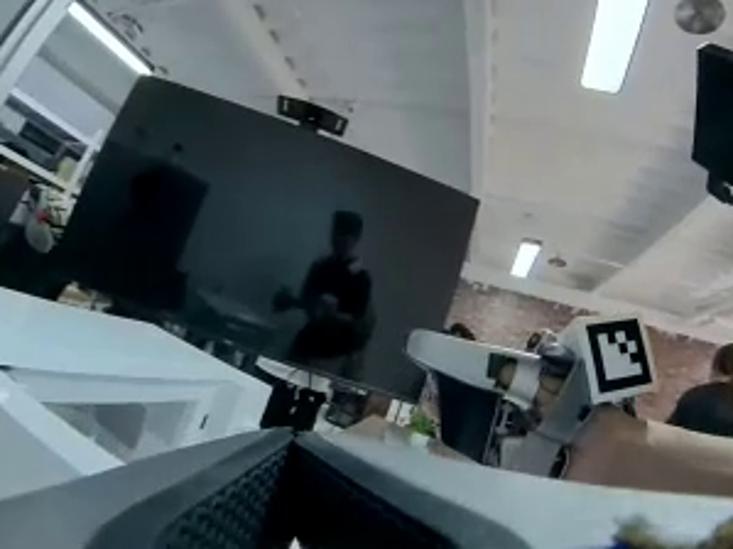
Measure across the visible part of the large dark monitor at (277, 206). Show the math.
True span ≈ 70.3 cm
Opposite edges: (232, 341), (304, 127)
Apparent span = √((304 - 232)² + (341 - 127)²) = 226 px
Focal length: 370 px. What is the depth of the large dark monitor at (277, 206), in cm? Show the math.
Distance = focal length × true span / apparent span = 370 × 70.3 / 226 = 115.1 cm
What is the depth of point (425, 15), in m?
1.983
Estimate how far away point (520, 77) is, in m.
2.122
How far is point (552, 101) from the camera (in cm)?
218.1
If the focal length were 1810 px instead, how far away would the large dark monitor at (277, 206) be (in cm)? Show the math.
Distance = focal length × true span / apparent span = 1810 × 70.3 / 226 = 563.0 cm
